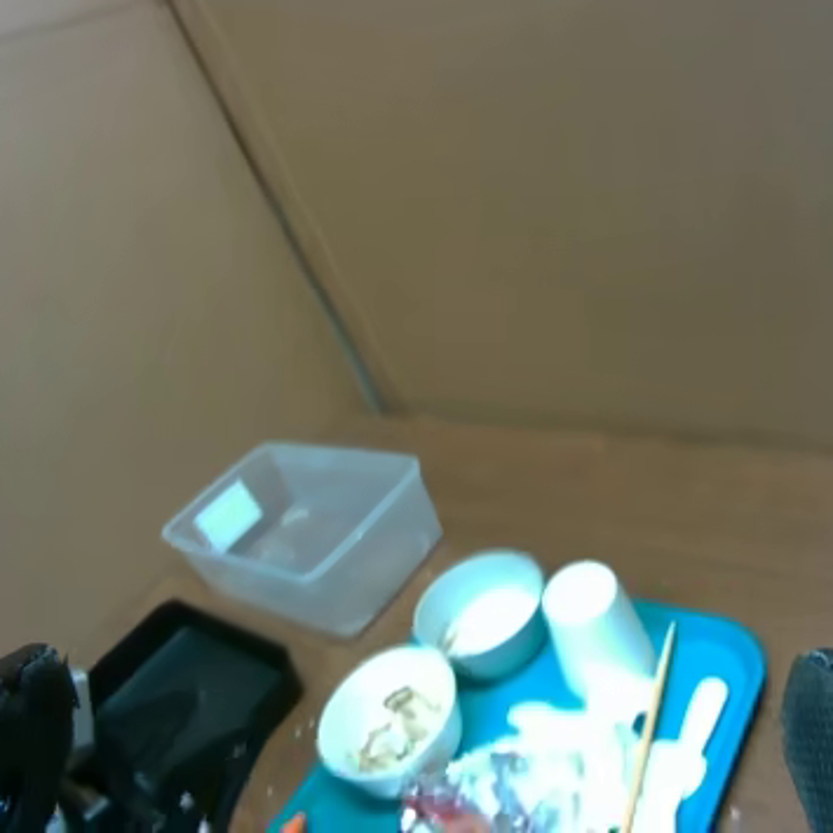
### Could you tell me whether the matte cylindrical cup @ (x=604, y=646) would fit into a gap 10 cm wide?
yes

### From where the camera stands, is the matte cylindrical cup @ (x=604, y=646) or the small white bowl @ (x=411, y=667) closer?
the matte cylindrical cup

### The matte cylindrical cup @ (x=604, y=646) — real length?
11.2 cm

